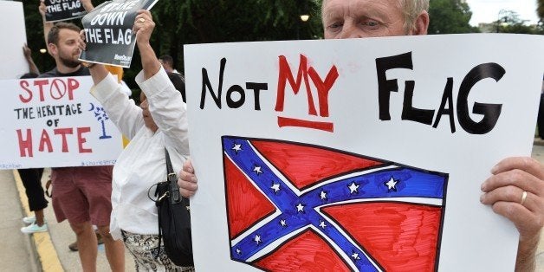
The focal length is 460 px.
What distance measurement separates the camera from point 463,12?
6831cm

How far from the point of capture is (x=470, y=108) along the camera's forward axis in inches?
36.8

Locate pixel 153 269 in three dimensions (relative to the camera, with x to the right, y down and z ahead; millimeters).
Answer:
(-615, 696, 2377)

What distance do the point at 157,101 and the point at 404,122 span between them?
4.47 feet

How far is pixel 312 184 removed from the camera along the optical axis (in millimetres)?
1150

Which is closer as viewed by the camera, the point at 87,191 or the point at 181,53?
the point at 87,191

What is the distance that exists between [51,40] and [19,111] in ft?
1.97

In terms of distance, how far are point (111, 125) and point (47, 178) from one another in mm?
4498

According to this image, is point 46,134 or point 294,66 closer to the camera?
point 294,66

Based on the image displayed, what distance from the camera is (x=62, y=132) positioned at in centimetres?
343

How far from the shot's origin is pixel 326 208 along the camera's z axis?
113cm

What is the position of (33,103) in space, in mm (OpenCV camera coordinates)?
(-1825, -248, 3494)

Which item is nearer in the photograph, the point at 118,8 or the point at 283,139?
the point at 283,139

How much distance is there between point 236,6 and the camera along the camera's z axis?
14.6 m

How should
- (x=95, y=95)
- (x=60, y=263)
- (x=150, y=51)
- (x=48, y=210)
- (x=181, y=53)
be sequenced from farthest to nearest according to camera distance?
(x=181, y=53) > (x=48, y=210) > (x=60, y=263) > (x=95, y=95) > (x=150, y=51)

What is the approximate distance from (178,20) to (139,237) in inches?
494

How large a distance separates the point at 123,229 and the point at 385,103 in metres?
1.70

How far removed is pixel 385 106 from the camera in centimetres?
102

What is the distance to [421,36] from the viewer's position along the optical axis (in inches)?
37.5

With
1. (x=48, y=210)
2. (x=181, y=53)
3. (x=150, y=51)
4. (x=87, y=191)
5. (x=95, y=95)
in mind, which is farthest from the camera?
(x=181, y=53)

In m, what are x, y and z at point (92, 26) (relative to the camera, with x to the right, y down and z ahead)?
(-0.94, -0.57, 2.39)

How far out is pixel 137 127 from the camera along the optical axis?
2611 millimetres

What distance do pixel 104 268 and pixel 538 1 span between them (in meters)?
22.7
